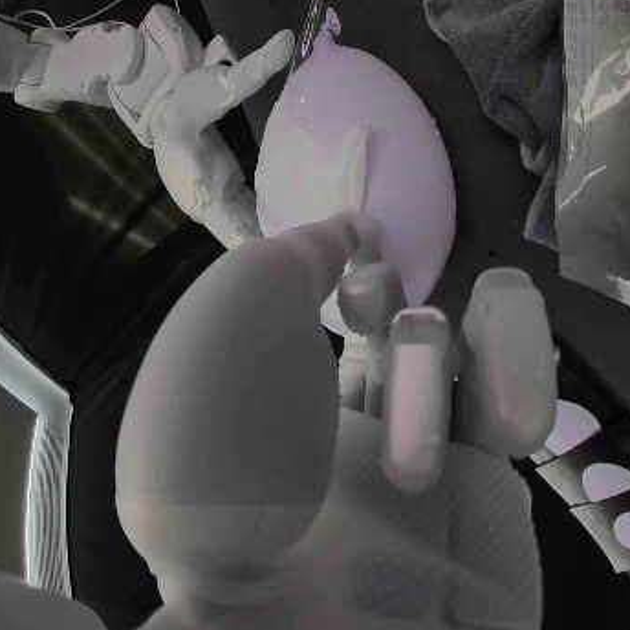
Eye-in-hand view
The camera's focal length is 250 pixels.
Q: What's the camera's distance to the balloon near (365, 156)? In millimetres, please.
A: About 119 mm
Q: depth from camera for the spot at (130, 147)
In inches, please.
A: About 30.7 in
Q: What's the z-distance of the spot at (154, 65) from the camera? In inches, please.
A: About 6.6 in
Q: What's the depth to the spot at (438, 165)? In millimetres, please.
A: About 132 mm
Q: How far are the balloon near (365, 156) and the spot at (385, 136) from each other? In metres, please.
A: About 0.017 m
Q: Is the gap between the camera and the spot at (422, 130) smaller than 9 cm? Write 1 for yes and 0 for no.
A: 0
